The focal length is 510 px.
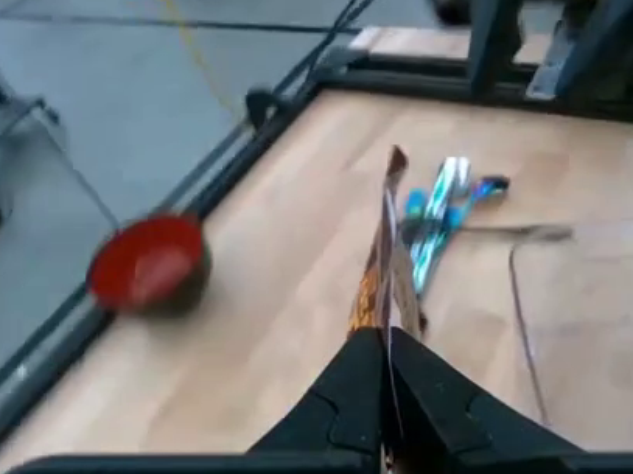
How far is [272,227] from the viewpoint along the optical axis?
54.7 centimetres

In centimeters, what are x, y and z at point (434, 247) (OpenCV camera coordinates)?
(10.8, 1.0, 45.8)

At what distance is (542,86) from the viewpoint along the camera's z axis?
57.1cm

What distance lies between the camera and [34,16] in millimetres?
4159

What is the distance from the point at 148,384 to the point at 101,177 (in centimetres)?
207.0

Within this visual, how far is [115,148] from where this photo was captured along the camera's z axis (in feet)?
8.06

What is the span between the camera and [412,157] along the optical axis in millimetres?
572

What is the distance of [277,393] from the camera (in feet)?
1.34

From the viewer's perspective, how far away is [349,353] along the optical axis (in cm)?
8.9

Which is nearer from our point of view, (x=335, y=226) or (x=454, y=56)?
(x=335, y=226)

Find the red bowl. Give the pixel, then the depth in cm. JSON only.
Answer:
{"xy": [148, 266], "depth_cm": 49.4}

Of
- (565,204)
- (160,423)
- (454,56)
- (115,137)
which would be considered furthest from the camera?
(115,137)

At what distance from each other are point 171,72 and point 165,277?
8.734 ft

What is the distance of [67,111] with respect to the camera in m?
2.86

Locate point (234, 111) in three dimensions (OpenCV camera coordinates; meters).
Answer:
(-0.390, -0.597, 2.425)

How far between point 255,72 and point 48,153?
1.13 m

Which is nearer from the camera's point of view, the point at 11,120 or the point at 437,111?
the point at 437,111

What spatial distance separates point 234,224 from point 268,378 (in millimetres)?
201
